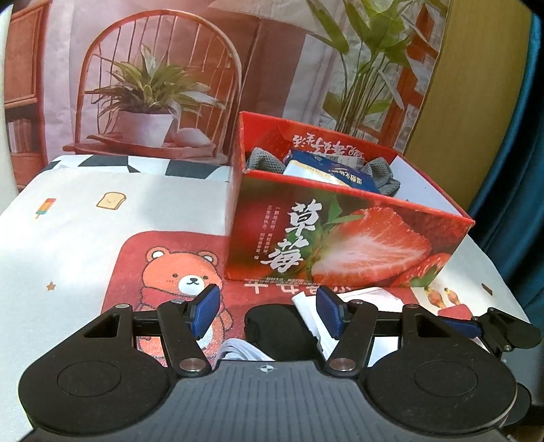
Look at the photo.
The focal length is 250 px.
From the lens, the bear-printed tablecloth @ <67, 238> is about 238 millimetres away.
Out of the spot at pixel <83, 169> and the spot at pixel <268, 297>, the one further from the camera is the spot at pixel <83, 169>.
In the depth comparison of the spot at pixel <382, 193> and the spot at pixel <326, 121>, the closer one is the spot at pixel <382, 193>.
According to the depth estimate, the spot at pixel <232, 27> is 412 millimetres from the camera.
